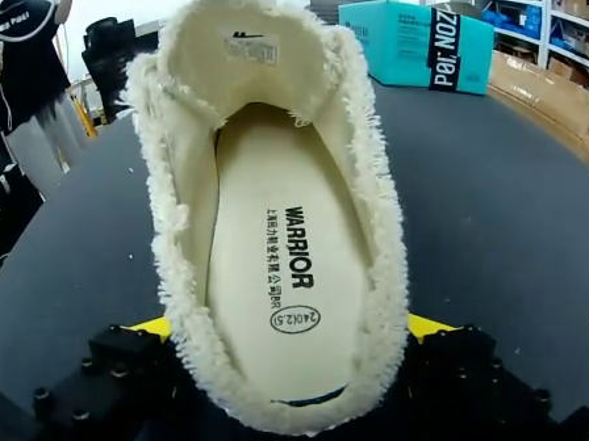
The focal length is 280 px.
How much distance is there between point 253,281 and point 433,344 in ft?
0.22

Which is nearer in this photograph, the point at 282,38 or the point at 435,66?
the point at 282,38

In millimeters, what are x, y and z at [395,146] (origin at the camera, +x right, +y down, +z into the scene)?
(91, -66, 232)

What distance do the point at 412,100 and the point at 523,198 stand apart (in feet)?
0.76

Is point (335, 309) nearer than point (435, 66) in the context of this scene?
Yes

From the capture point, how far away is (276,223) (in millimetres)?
122

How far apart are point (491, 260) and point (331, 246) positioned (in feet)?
0.34

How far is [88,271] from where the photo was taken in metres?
0.14

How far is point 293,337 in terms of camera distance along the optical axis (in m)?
0.08

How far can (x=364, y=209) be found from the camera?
8.4 cm

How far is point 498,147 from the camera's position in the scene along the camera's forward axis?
237 mm

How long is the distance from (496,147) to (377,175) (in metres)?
0.26

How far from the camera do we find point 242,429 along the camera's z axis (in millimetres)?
77

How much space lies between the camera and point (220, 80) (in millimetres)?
116

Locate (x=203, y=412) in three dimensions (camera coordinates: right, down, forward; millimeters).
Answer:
(-34, 73, 81)

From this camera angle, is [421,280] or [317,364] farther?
[421,280]

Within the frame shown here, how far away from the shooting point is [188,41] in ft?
0.30

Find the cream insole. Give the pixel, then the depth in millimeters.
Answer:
(278, 256), 110 millimeters
